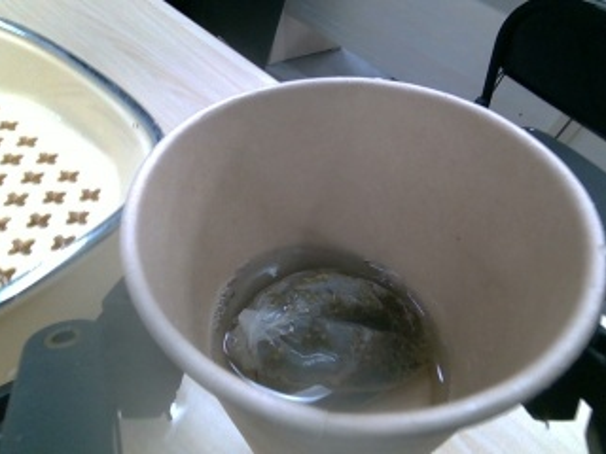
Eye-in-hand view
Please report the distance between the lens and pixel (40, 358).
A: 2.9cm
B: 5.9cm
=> B
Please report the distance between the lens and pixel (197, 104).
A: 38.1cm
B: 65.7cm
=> A
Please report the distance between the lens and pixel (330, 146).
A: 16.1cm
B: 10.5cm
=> B
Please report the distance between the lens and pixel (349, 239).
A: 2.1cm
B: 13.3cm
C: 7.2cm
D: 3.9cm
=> B
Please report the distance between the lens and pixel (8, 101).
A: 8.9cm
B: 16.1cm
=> B
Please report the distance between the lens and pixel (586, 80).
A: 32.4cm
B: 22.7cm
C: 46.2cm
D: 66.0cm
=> D
